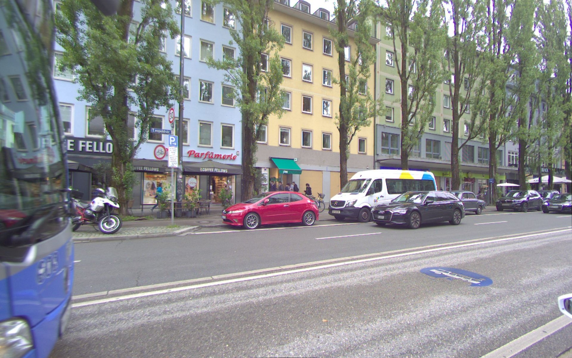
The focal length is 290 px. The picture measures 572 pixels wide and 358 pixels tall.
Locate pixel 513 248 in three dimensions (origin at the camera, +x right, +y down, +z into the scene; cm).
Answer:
(503, 145, 653)

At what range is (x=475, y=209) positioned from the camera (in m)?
19.6

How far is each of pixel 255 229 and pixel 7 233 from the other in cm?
754

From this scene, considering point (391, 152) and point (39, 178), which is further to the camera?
point (391, 152)

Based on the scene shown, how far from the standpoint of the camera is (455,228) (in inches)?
425

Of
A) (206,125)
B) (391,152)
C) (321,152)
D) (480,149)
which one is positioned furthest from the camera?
(480,149)

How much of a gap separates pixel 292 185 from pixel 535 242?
16968 mm

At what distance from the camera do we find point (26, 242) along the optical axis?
781 cm

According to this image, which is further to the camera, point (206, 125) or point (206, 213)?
point (206, 125)

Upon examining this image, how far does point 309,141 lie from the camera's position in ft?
86.8

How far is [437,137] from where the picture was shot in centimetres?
3555

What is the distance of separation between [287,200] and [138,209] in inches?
410

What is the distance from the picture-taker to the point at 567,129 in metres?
41.6

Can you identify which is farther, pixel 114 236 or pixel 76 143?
pixel 76 143

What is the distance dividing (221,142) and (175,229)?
44.2ft

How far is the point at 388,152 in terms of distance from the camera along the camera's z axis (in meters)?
31.4

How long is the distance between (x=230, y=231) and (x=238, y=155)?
13.6 metres

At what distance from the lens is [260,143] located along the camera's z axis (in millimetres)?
23923

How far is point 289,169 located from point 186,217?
10705mm

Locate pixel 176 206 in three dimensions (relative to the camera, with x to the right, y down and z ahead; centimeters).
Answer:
(-540, 118, 1423)

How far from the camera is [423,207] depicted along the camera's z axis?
12059 mm

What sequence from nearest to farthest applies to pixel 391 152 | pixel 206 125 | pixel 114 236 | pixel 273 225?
1. pixel 114 236
2. pixel 273 225
3. pixel 206 125
4. pixel 391 152

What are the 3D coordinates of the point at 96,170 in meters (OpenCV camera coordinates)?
(-9.26, -0.48, 14.15)
